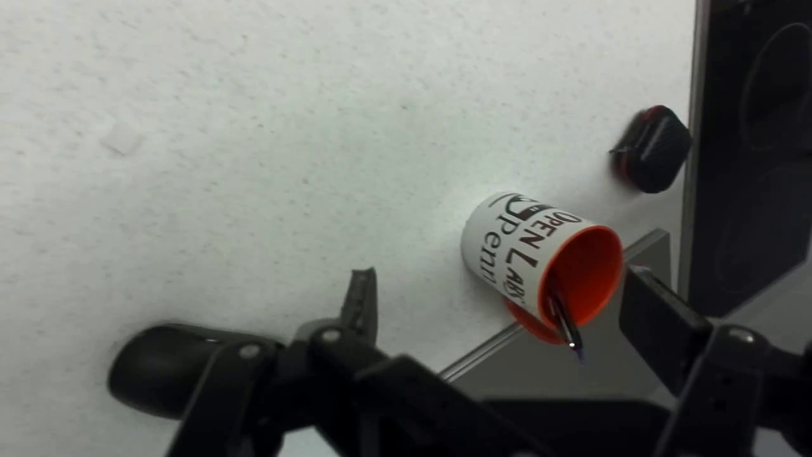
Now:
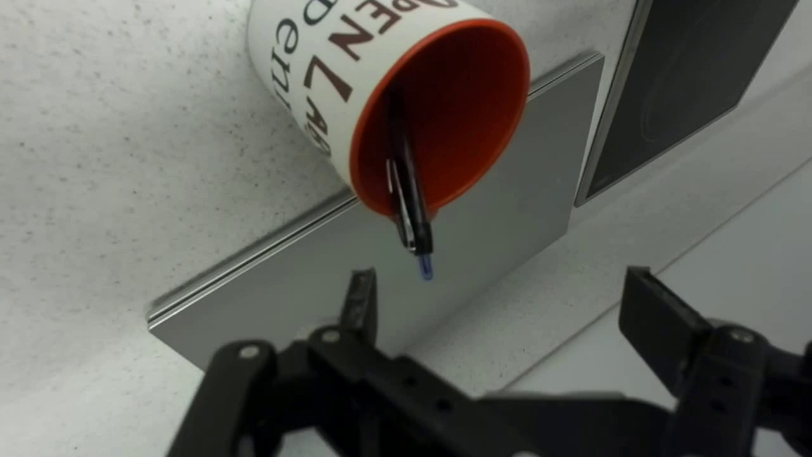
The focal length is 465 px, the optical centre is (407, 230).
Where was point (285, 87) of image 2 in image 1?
[491, 264]
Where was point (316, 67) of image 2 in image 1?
[513, 253]
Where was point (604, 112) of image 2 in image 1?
[681, 270]
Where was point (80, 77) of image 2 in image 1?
[391, 266]
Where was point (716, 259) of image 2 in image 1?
out of view
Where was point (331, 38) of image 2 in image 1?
[520, 239]
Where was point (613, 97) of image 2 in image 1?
[685, 259]
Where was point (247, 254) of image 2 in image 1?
[446, 373]
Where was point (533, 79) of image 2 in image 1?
[623, 252]
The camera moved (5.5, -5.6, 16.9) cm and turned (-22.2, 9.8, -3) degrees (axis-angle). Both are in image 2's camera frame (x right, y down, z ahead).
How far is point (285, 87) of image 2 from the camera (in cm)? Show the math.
Same point in image 1: (491, 264)
Lens distortion: small
With the camera's turn undone = (491, 264) rotated by (22.2, -9.8, 3) degrees = (415, 82)
Disparity in x = 415 - 285 = 130 px
Pixels from centre = 415 - 407 = 8 px
Depth = (focal length * move right - pixels from centre * move ahead) / disparity = (465 * 5.5 - 8 * 16.9) / 130 = (2557.5 - 135.2) / 130 = 2422.3 / 130 = 18.6 cm
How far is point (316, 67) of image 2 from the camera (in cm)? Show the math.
Same point in image 1: (513, 253)
Lens distortion: small
With the camera's turn undone = (513, 253) rotated by (22.2, -9.8, 3) degrees = (438, 72)
Disparity in x = 438 - 316 = 122 px
Pixels from centre = 438 - 407 = 31 px
Depth = (focal length * move right - pixels from centre * move ahead) / disparity = (465 * 5.5 - 31 * 16.9) / 122 = (2557.5 - 523.9) / 122 = 2033.6 / 122 = 16.7 cm
